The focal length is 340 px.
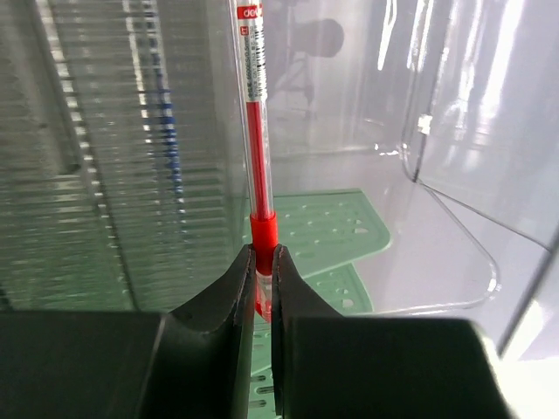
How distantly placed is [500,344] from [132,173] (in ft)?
2.458

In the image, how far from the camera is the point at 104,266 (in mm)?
149

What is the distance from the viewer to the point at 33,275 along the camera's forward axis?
0.477 feet

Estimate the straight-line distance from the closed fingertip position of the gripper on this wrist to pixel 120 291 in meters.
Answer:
0.071

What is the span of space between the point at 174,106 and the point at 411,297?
491 millimetres

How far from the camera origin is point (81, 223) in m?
0.136

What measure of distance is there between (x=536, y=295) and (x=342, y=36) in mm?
566

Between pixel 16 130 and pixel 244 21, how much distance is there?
0.086 m

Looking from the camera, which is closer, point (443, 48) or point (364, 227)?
point (364, 227)

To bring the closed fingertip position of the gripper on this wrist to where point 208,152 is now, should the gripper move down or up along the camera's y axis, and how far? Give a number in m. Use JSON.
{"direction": "up", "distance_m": 0.040}

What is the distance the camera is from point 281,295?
8.9cm

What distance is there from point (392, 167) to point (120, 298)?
0.304 metres

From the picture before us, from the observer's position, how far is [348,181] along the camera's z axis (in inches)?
14.37

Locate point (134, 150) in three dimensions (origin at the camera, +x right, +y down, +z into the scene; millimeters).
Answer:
(-53, -23, 125)

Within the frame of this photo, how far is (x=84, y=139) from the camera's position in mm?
119

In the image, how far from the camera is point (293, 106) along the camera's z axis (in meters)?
0.302

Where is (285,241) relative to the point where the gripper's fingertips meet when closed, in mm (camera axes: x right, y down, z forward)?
(10, 3, 100)

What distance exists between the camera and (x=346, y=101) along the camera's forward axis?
318 millimetres

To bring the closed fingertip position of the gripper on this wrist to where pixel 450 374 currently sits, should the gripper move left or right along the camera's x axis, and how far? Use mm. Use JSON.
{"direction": "right", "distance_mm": 21}

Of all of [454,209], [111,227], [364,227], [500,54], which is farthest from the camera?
[454,209]

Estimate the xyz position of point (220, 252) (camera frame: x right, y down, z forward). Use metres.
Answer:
(-0.027, 0.017, 0.157)

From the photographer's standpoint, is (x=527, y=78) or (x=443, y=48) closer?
(x=443, y=48)

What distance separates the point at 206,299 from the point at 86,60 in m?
0.085

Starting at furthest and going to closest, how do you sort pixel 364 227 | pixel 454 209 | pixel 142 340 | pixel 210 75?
pixel 454 209, pixel 364 227, pixel 210 75, pixel 142 340

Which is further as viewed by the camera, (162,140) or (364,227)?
(364,227)

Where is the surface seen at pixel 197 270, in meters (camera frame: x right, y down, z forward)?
(-0.038, 0.026, 0.160)

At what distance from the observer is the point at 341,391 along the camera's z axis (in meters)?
0.029
